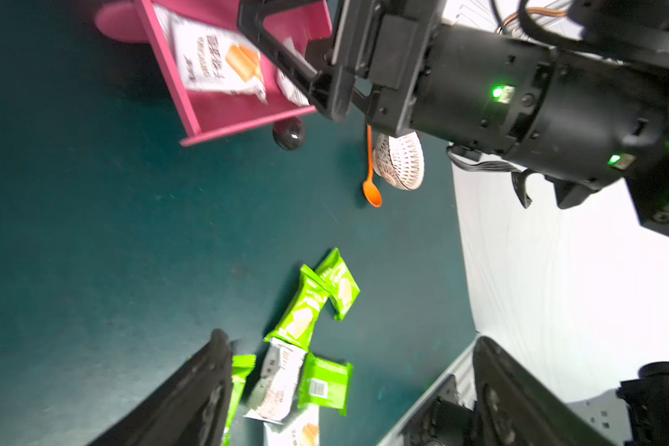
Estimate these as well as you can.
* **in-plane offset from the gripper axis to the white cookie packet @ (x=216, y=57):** 10.6 centimetres left and 8.8 centimetres up
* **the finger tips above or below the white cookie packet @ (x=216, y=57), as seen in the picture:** below
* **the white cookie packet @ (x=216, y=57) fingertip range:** 21.7 centimetres
